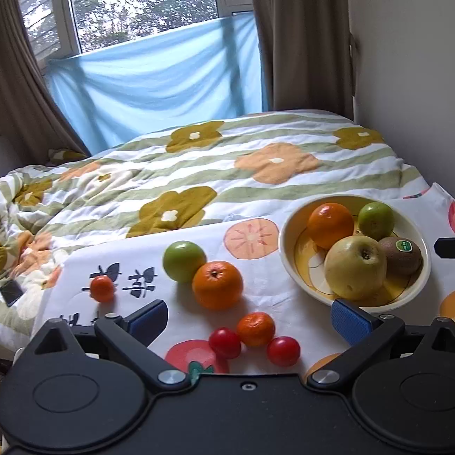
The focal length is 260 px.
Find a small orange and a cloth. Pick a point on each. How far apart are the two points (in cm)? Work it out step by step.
Small orange: pixel (330, 223), depth ~ 31.2 cm
Cloth: pixel (305, 37), depth ~ 104.2 cm
Offset in the image plane ~ 108.0 cm
Depth offset = 104.2 - 31.2 = 73.0 cm
Total distance = sqrt(offset in the image plane**2 + depth offset**2) = sqrt(108.0**2 + 73.0**2) = 130.4 cm
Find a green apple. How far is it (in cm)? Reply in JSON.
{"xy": [355, 263], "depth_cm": 24.8}
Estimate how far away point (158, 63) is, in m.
1.186
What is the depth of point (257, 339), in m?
0.247
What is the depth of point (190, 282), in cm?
33.2
